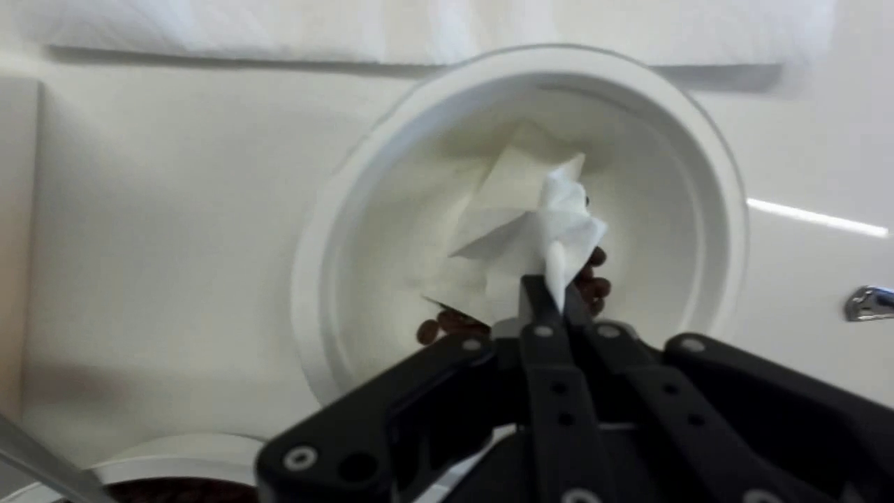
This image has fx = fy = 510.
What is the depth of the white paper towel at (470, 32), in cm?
19.2
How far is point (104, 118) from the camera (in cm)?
17.6
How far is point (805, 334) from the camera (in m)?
0.27
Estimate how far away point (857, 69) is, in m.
0.23
